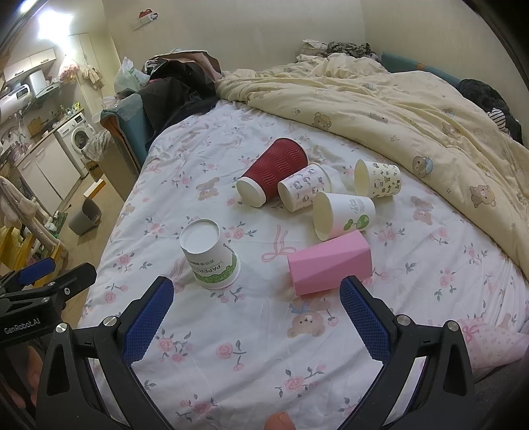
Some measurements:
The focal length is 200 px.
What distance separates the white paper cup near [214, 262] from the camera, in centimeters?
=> 23.3
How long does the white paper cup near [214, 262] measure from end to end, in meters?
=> 0.097
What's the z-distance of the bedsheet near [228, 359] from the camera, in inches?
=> 7.7
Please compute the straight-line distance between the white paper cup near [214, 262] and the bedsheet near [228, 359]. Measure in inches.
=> 4.7
